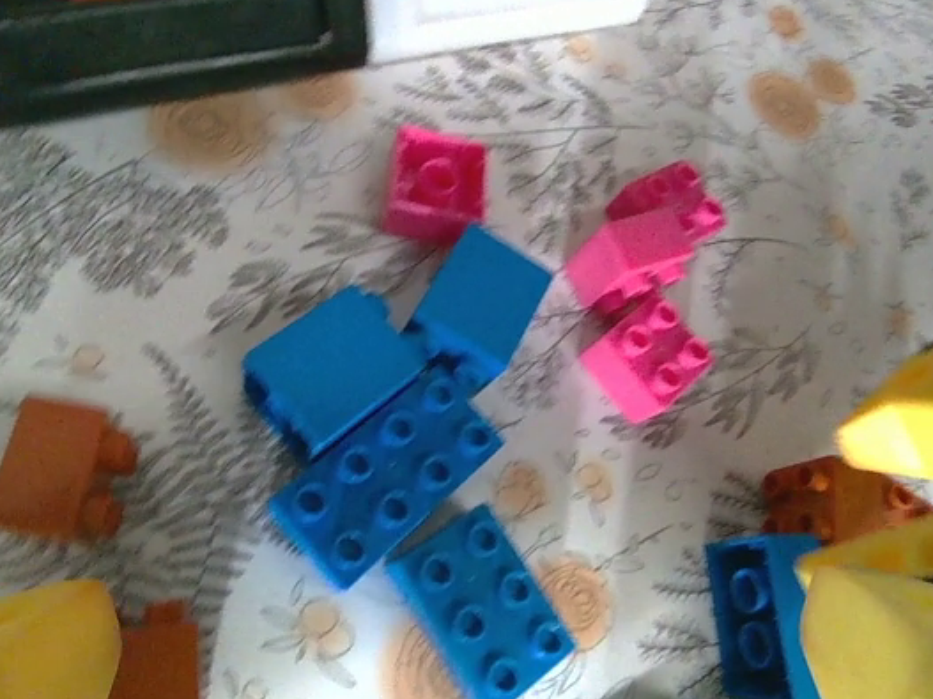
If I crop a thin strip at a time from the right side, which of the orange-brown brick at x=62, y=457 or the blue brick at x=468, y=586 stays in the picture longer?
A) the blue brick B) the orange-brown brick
B) the orange-brown brick

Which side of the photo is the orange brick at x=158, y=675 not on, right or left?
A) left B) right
B) right

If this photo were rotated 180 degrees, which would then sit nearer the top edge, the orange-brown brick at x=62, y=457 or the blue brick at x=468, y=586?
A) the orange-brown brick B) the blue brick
B) the blue brick

